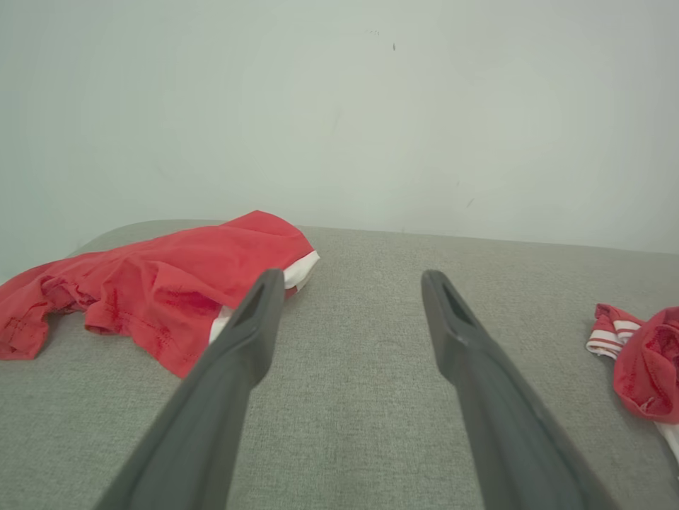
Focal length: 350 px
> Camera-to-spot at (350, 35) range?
529 millimetres.
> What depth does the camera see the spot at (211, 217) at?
663 millimetres.
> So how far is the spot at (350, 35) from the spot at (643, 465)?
600 millimetres.
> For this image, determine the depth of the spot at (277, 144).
604 millimetres.
